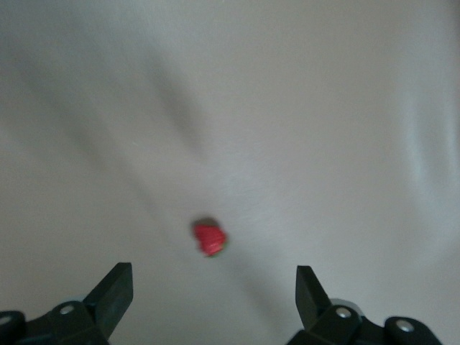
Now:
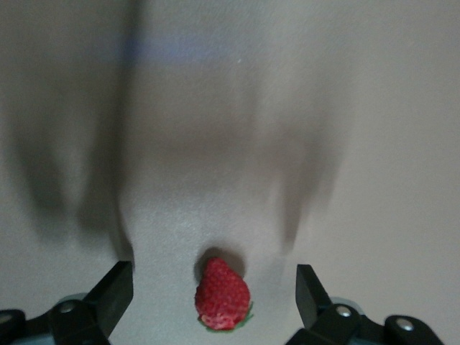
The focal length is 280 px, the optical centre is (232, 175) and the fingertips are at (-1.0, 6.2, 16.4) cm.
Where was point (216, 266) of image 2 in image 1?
[204, 229]
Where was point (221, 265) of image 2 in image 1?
[207, 229]
